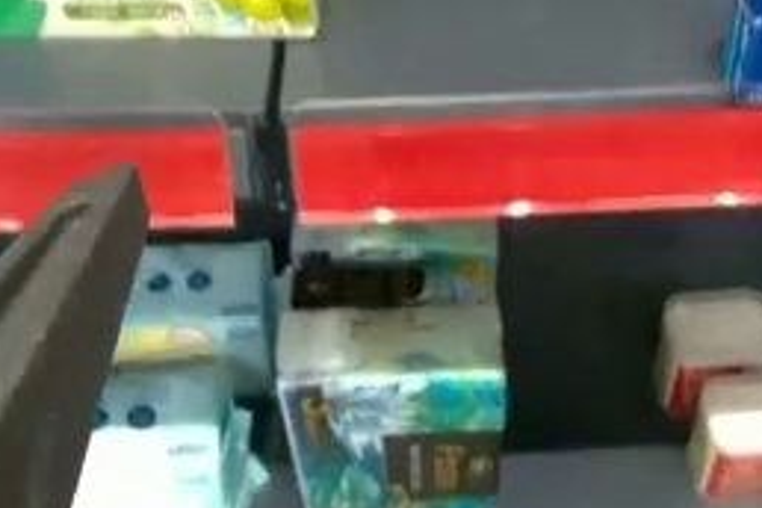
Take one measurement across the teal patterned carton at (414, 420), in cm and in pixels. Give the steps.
Actual size ≈ 12.8 cm
Edges: (288, 424), (504, 418)
Size in the image = sqrt((504 - 288)^2 + (424 - 418)^2) = 216 px
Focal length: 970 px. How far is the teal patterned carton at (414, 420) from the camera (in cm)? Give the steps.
Distance = focal length * actual size / size in the image = 970 * 12.8 / 216 = 57.5 cm
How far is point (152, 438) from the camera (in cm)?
62.3
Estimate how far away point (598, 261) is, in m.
0.772
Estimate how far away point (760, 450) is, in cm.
66.8
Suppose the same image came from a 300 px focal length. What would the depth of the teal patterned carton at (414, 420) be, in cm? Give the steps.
Distance = focal length * actual size / size in the image = 300 * 12.8 / 216 = 17.8 cm
